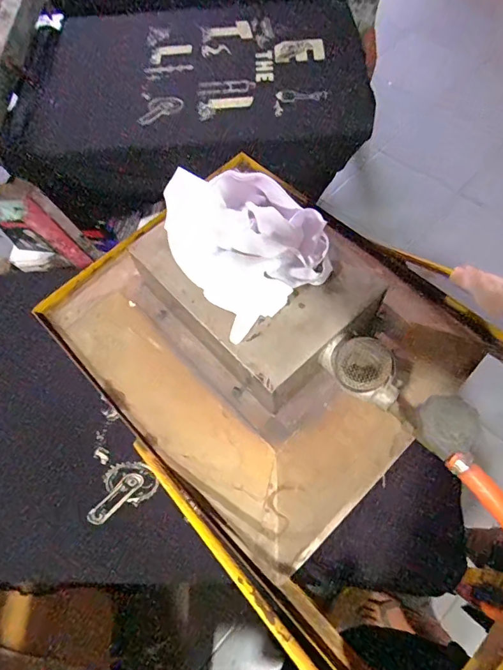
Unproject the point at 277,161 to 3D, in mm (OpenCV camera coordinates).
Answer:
(49, -328, 810)

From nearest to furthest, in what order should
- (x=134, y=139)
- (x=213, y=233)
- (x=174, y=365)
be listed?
(x=213, y=233) < (x=174, y=365) < (x=134, y=139)

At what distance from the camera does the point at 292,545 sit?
1.334 feet

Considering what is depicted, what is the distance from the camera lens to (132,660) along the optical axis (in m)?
0.44

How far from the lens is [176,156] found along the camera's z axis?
84.7 cm

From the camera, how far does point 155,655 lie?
0.44 metres

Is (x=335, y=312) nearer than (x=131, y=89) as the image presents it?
Yes

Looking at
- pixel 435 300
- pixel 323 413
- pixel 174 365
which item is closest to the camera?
pixel 323 413

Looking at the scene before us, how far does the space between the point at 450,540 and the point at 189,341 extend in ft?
1.19

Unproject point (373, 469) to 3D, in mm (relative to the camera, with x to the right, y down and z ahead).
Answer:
(123, 136, 434)

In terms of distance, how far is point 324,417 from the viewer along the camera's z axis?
41.4cm

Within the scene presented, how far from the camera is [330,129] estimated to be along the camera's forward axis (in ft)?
2.45

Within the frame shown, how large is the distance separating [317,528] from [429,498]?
0.16 meters

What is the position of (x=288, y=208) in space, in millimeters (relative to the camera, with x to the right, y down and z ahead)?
(33, -112, 381)

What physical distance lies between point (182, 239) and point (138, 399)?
0.664 ft

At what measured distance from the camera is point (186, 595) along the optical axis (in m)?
0.48

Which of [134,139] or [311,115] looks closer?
[311,115]

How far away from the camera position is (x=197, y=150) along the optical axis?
0.83 m

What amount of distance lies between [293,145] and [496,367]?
1.732 ft

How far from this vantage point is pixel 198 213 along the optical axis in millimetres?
367

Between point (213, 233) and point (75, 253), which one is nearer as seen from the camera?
point (213, 233)

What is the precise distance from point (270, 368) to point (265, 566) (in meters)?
0.20

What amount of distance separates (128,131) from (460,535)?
84.7 cm
